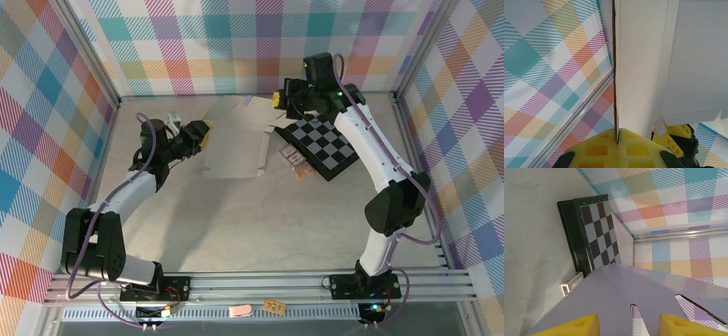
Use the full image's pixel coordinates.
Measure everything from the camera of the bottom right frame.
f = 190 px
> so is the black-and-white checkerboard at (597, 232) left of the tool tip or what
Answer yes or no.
yes
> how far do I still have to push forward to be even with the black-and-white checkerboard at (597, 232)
That'd be 36.0 cm.
